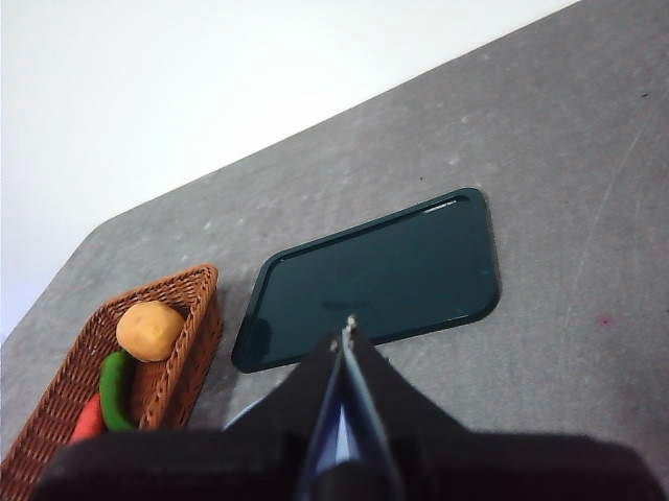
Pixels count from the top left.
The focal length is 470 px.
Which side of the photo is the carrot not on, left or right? right
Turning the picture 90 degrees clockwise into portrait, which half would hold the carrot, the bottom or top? top
